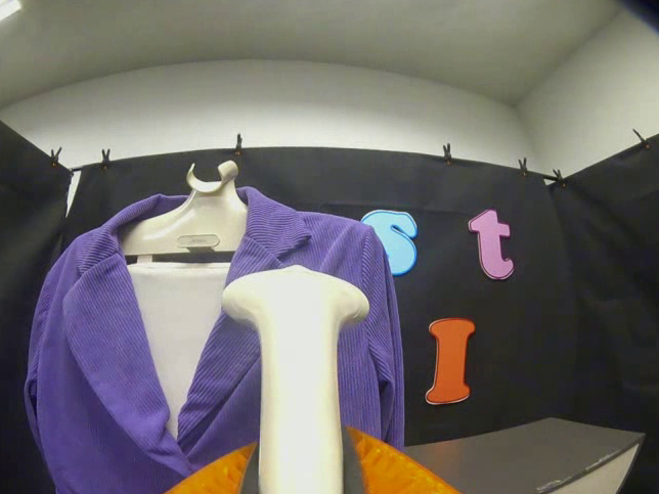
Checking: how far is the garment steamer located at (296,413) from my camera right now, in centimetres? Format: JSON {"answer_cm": 11.0}
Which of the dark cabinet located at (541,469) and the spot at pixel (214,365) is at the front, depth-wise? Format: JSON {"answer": "spot at pixel (214,365)"}
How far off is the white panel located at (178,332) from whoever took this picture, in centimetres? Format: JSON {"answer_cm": 30.1}
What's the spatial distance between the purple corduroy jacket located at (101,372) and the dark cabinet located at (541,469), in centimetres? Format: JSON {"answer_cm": 66.9}
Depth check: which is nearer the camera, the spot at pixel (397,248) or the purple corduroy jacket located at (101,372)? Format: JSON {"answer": "purple corduroy jacket located at (101,372)"}
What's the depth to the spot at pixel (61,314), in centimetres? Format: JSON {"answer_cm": 29.0}
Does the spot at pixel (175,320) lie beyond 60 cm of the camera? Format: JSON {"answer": false}
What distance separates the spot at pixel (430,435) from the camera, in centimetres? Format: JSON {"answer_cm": 87.5}
